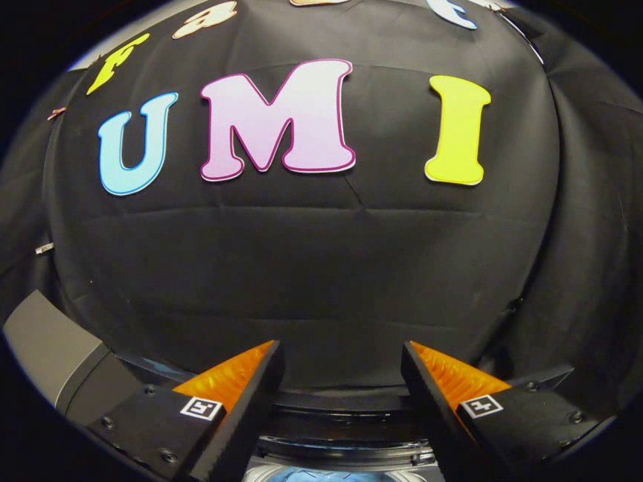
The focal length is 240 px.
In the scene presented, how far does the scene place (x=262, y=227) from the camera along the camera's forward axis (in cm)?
56.7

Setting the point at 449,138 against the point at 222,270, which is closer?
the point at 449,138

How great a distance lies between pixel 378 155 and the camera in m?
0.49

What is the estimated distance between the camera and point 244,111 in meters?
0.46

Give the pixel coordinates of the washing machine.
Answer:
[338,438]

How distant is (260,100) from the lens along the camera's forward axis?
45.1cm

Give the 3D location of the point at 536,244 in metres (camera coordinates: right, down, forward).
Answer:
(0.680, 0.004, 0.529)

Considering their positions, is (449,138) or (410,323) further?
(410,323)

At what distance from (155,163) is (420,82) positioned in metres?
0.73

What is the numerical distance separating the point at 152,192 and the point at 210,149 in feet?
0.77

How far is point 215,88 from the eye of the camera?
43.5 cm

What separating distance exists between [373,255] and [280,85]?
1.742 feet

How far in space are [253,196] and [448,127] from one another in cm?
50.1

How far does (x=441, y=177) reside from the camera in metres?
0.49

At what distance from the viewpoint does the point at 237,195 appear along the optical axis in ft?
1.78

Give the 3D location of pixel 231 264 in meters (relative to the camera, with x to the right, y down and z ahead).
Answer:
(-0.242, 0.069, 0.606)

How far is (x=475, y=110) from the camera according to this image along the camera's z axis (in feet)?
1.36
